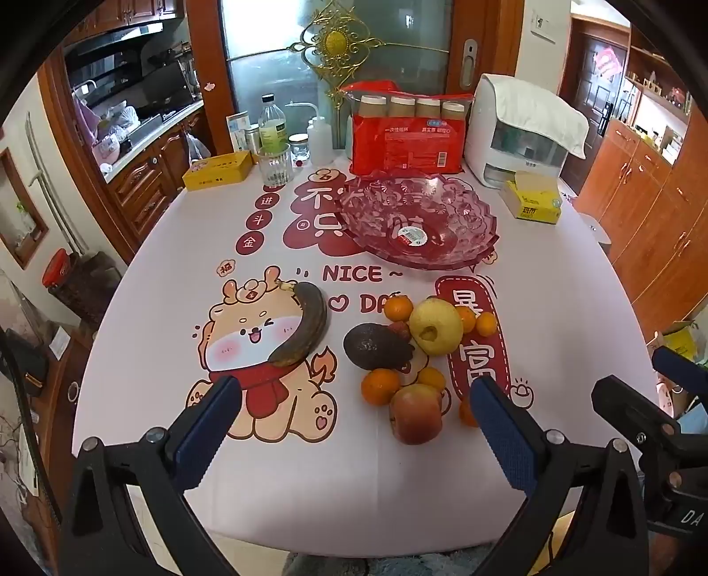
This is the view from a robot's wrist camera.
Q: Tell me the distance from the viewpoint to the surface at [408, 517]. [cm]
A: Roughly 23.0 cm from the viewpoint.
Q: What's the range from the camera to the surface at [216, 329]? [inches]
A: Somewhere near 14.5 in.
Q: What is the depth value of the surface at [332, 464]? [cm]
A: The depth is 27.0 cm.
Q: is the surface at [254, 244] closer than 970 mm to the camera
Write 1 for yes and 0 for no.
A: 1
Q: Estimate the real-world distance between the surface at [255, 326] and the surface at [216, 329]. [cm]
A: Around 6.5 cm.
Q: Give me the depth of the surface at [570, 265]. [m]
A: Looks like 0.444 m.
